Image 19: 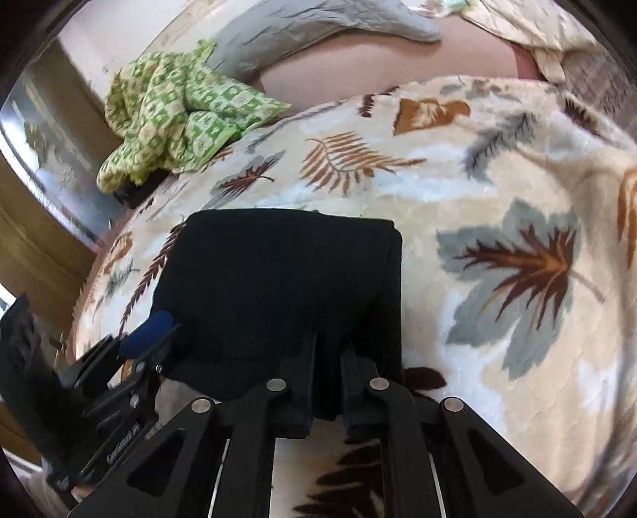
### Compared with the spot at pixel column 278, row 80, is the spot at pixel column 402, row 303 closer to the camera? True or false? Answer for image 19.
true

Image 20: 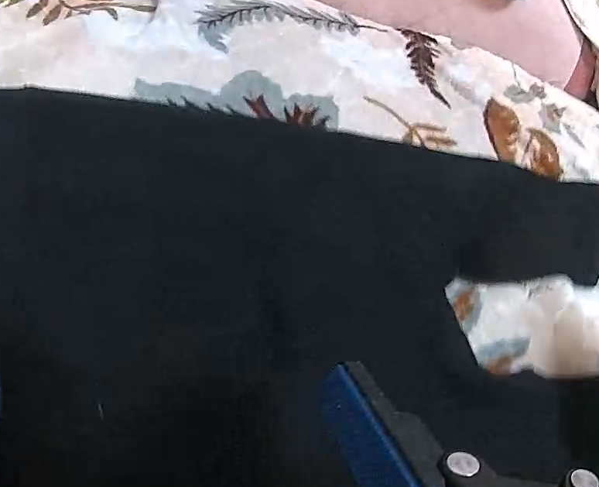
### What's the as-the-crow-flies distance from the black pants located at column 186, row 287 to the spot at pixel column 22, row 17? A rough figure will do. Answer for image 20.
0.25 m

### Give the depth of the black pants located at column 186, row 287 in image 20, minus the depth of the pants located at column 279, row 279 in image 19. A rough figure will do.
0.03 m

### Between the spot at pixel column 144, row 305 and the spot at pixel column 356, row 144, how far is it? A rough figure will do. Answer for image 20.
0.16 m

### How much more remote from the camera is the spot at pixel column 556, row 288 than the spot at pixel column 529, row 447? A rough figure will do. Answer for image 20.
0.11 m

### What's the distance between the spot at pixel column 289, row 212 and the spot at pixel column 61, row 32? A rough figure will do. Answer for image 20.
0.21 m

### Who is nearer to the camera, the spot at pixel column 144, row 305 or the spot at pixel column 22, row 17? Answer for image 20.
the spot at pixel column 144, row 305

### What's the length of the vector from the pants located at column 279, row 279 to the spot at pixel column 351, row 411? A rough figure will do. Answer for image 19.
0.10 m

